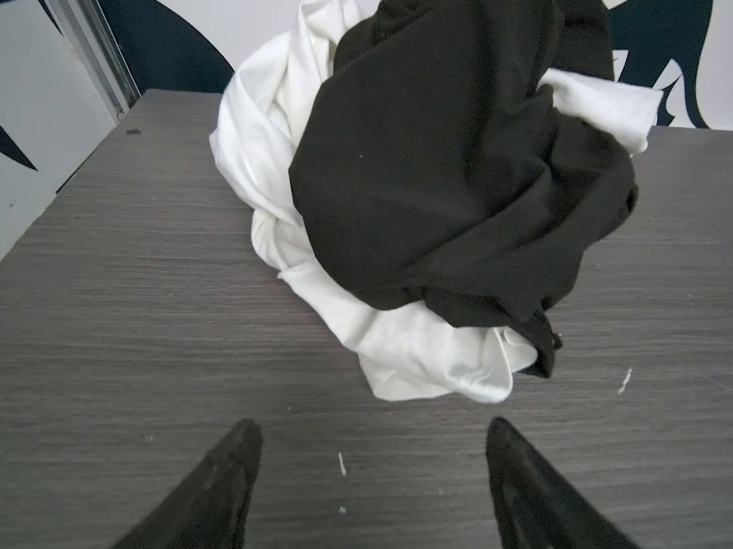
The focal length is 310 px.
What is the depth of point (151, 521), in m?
0.058
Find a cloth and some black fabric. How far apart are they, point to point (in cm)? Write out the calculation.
Cloth: pixel (420, 359), depth: about 16.8 cm
Black fabric: pixel (457, 191), depth: about 16.1 cm
Offset across the image: about 8.6 cm
Depth offset = 16.8 - 16.1 = 0.7 cm
Total distance = sqrt(offset across the image^2 + depth offset^2) = sqrt(8.6^2 + 0.7^2) = 8.6 cm
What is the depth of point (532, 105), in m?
0.159
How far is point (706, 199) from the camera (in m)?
0.339
